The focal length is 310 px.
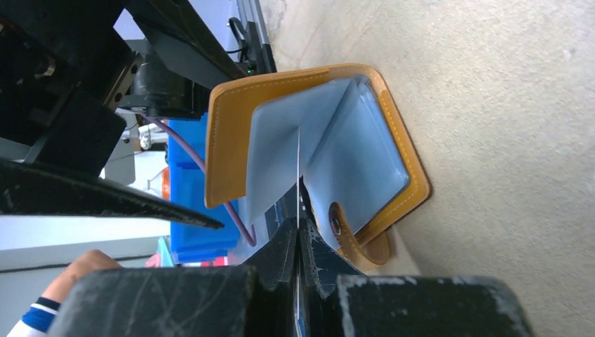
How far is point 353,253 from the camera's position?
14.6cm

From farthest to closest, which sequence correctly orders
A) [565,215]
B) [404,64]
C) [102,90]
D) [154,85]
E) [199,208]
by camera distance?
[199,208]
[154,85]
[102,90]
[404,64]
[565,215]

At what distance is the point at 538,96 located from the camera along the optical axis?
0.284 ft

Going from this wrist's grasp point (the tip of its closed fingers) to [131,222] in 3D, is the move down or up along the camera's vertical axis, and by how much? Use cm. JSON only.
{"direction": "down", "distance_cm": 37.7}

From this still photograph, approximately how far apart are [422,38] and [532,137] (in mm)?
64

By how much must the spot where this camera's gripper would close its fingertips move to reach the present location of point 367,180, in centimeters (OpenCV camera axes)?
(3.4, -2.3, 0.3)

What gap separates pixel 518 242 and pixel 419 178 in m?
0.043

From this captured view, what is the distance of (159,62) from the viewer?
302mm

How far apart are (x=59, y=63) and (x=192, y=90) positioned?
199mm

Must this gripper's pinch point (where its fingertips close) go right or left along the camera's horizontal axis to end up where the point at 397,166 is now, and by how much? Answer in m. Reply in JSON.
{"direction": "right", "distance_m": 0.043}

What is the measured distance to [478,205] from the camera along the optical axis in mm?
106

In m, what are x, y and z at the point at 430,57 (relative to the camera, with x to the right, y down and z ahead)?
(0.052, -0.047, 0.124)

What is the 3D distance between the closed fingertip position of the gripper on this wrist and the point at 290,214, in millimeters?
137

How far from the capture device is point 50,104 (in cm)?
13.9

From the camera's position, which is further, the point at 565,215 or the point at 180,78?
the point at 180,78

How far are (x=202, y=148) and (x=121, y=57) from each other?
0.383m

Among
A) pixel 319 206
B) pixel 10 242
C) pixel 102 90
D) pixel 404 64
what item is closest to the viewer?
pixel 404 64

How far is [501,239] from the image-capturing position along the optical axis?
9.8 cm

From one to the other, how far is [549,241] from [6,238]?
10.077 ft

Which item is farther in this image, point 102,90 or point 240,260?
point 240,260

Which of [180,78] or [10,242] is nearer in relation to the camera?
[180,78]

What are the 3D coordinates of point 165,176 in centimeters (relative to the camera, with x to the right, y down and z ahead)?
(-37.1, 1.0, 82.0)

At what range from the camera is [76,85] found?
141 mm

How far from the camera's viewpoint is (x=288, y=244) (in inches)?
4.00

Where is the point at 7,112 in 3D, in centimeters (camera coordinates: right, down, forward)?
(-12.5, -2.5, 12.7)

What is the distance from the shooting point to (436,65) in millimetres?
121

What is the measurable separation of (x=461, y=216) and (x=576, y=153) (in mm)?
42
